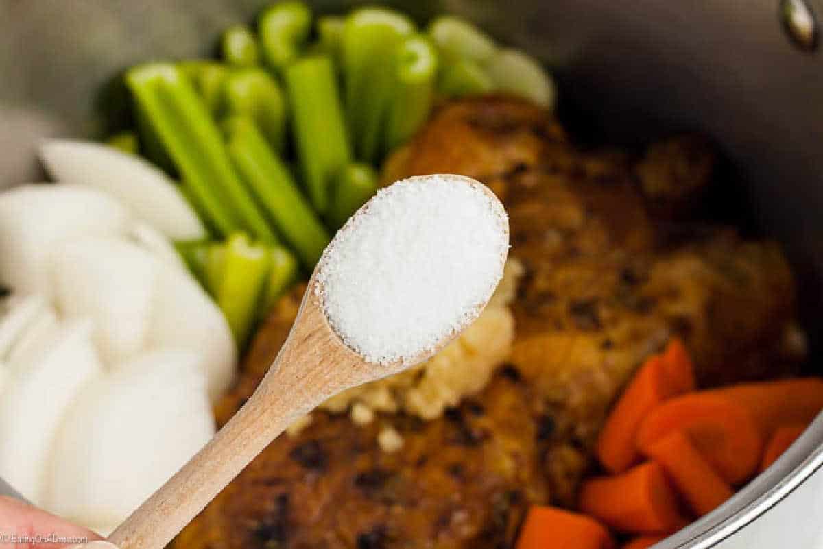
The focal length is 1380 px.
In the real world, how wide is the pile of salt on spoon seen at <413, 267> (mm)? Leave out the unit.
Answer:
33
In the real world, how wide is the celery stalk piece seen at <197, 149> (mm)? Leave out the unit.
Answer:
17
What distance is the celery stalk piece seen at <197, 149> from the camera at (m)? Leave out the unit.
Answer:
0.45
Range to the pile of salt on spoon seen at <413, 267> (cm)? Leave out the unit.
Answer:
29
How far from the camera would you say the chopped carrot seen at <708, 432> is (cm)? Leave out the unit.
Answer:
38
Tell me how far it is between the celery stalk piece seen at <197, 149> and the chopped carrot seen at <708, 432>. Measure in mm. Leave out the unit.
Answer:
188
